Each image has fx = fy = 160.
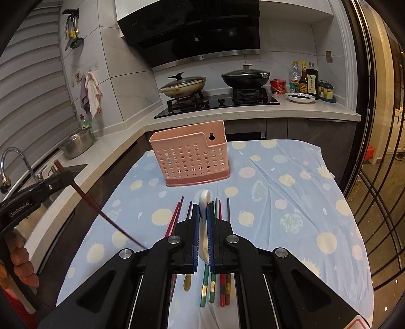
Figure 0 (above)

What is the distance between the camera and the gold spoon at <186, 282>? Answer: 8.5 in.
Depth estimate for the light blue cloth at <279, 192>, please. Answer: 13.6 in.
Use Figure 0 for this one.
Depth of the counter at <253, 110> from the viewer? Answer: 27.3 in.
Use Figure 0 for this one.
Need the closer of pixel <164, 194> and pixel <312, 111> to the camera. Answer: Pixel <164, 194>.
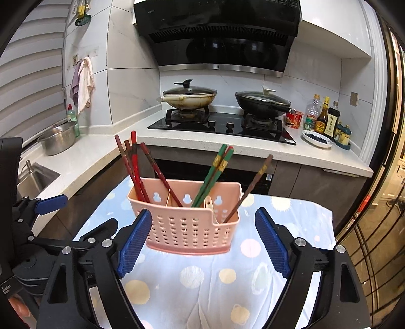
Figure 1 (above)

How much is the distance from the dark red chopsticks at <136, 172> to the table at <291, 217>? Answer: 15.6 in.
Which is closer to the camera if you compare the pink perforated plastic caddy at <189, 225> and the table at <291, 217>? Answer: The pink perforated plastic caddy.
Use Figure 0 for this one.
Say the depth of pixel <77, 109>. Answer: 32.6 in.
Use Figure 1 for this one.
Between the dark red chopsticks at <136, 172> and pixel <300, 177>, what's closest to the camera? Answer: The dark red chopsticks at <136, 172>.
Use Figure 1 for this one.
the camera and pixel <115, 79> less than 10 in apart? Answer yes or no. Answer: No.
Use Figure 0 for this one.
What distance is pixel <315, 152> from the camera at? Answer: 17.6 in.
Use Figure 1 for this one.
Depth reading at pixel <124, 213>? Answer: 14.6 in.
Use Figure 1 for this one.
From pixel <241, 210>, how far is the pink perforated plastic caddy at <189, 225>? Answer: 8.0 in.
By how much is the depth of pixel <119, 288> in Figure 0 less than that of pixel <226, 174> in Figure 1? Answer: 26.5 in.
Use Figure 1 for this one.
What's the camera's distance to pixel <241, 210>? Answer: 15.7 in.
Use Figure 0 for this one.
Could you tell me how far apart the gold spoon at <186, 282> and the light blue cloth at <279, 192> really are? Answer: 11.1 in.
